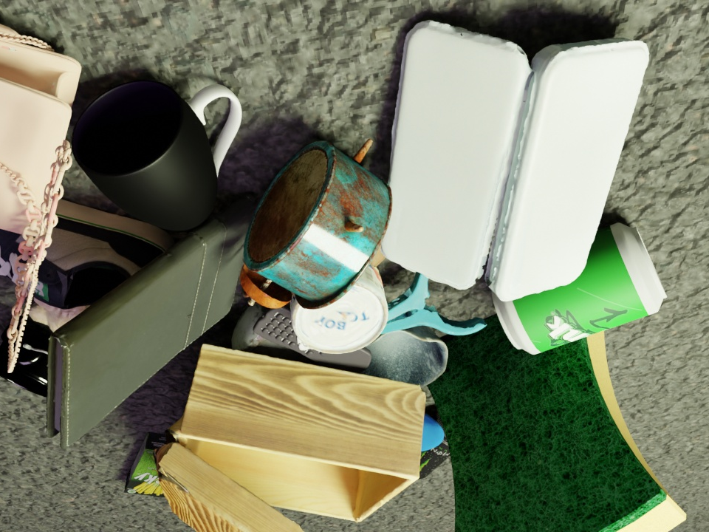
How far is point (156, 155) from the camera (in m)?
0.46
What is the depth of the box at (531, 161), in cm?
50.5
